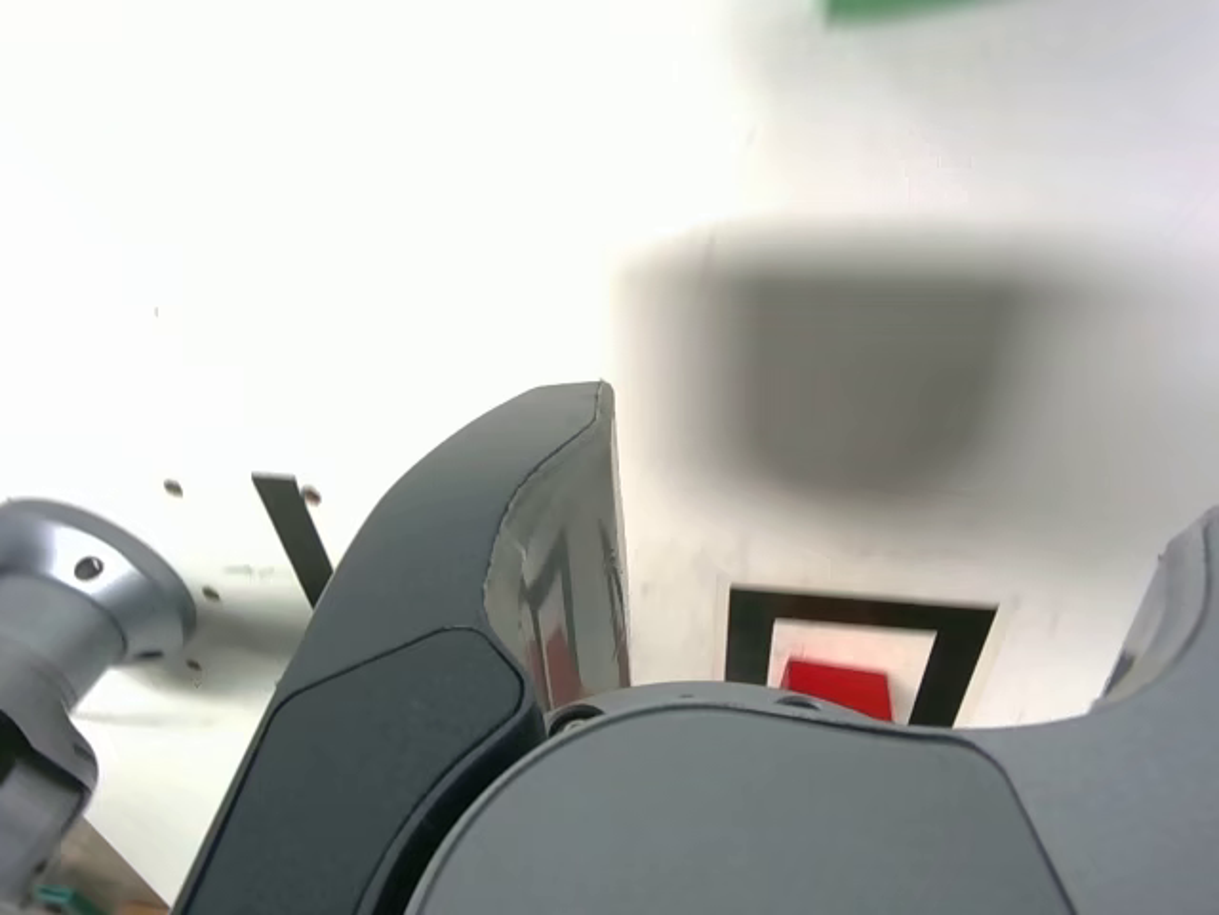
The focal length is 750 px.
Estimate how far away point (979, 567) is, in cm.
26.1
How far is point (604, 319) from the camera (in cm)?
22.8
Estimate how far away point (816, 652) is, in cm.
30.3
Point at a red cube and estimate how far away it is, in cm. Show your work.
Location: (839, 683)
Endpoints: (787, 665), (891, 699)
Span in pixels = sqrt((891 - 787)^2 + (699 - 665)^2) = 109 px
Actual span ≈ 4.4 cm
Depth = focal length * actual span / span in pixels = 750 * 4.4 / 109 = 30.3 cm
